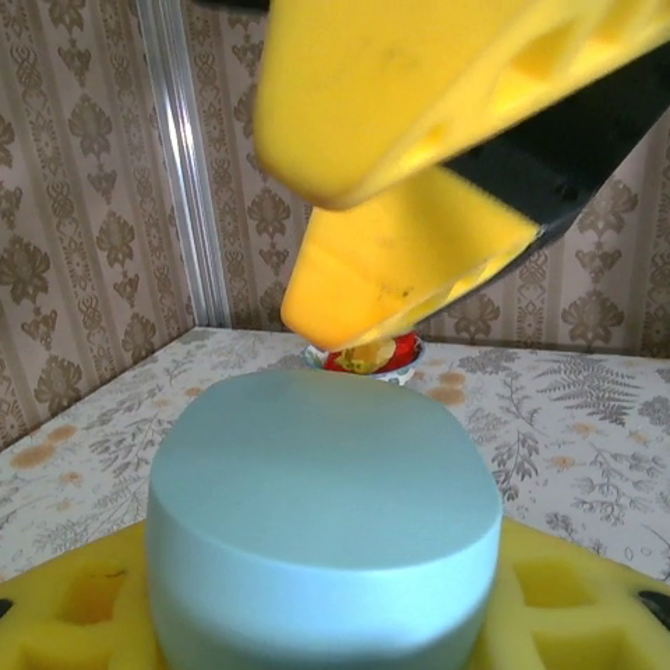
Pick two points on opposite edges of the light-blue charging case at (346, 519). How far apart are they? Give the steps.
True size ~ 3.5 cm
Edge pixels: (147, 519), (500, 519)
Size in pixels = 500 - 147 = 353 px
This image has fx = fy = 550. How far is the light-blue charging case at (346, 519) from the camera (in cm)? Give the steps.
Depth = focal length * true size / size in pixels = 550 * 3.5 / 353 = 5.5 cm
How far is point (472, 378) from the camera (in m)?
0.59
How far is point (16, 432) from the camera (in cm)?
57.3
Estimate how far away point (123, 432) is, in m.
0.55
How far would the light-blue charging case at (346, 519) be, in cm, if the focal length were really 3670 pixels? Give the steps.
Depth = focal length * true size / size in pixels = 3670 * 3.5 / 353 = 36.4 cm
